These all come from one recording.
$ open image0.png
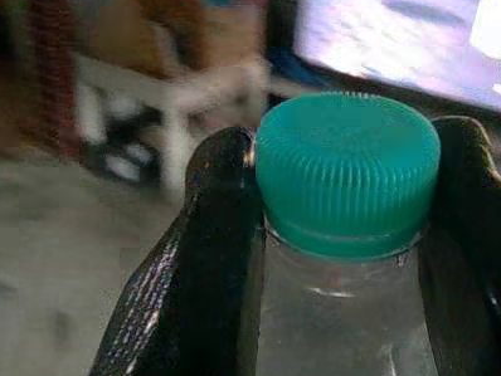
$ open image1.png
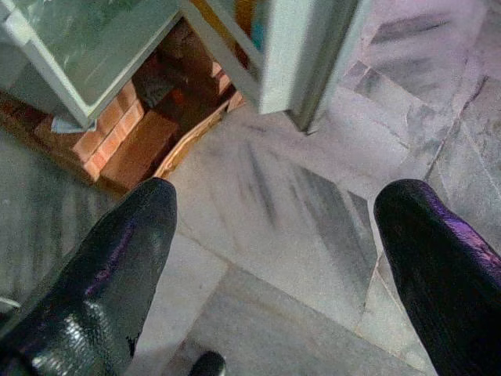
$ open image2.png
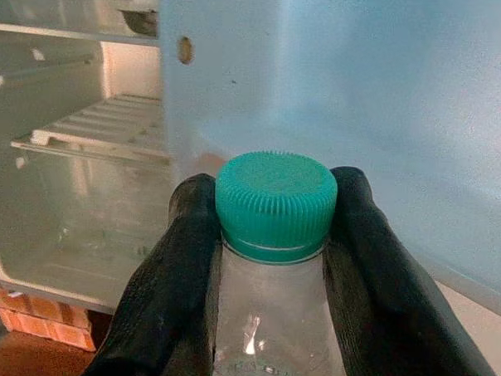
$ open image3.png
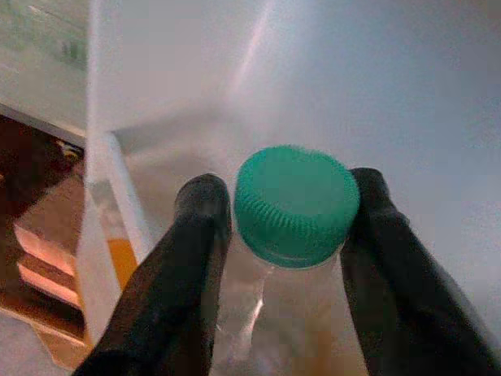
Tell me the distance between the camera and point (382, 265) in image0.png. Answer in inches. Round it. approx. 3 inches
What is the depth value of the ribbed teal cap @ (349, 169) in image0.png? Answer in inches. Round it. approx. 3 inches
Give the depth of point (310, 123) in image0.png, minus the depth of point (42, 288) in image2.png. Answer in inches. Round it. -18 inches
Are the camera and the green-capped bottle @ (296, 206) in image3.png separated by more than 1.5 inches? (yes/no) yes
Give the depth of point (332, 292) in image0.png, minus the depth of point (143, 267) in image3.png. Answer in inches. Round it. 1 inch
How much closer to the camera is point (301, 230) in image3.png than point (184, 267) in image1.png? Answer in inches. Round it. 26 inches
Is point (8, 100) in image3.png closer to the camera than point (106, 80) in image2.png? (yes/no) yes
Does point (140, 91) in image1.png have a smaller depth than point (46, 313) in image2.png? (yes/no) no
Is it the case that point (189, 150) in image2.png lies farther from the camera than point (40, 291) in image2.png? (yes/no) no
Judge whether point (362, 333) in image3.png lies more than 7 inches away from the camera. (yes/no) no
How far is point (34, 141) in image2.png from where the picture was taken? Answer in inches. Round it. approx. 20 inches
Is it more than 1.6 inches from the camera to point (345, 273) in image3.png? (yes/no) yes
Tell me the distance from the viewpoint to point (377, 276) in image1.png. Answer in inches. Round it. approx. 30 inches
